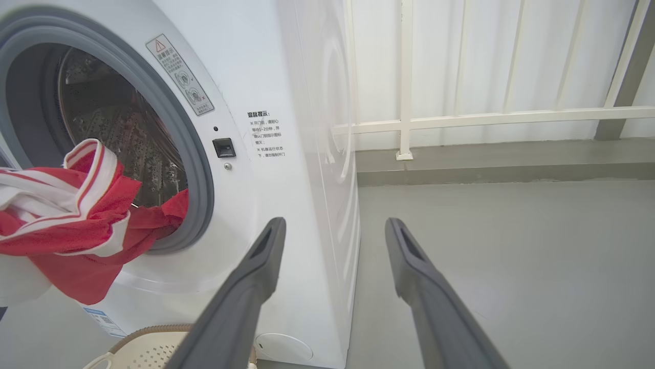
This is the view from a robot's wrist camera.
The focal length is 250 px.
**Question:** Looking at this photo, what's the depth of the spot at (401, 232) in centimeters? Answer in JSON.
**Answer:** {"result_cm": 9.8}

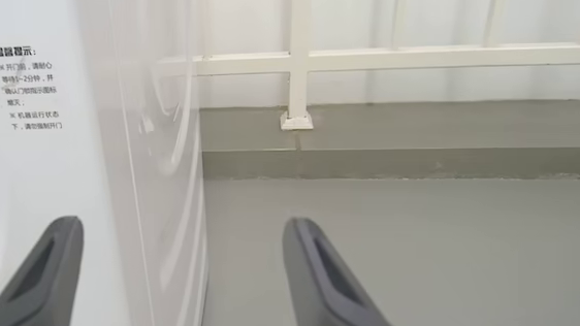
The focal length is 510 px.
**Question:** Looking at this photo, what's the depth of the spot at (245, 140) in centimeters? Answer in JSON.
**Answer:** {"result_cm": 124.4}

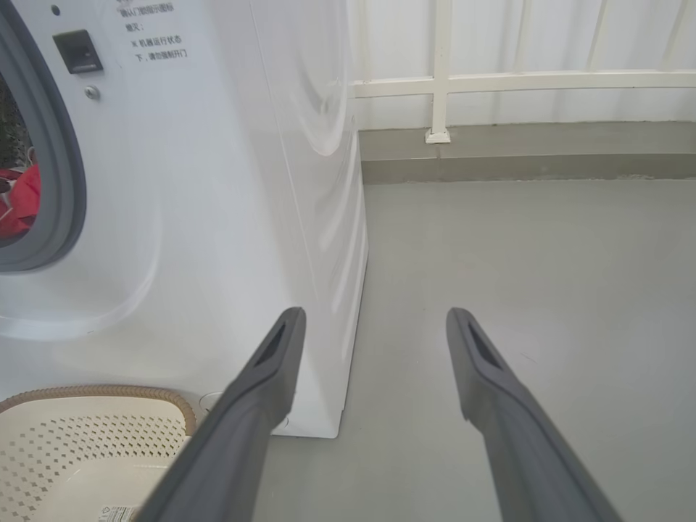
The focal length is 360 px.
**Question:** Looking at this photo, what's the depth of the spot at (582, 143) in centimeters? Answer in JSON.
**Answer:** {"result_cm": 104.9}

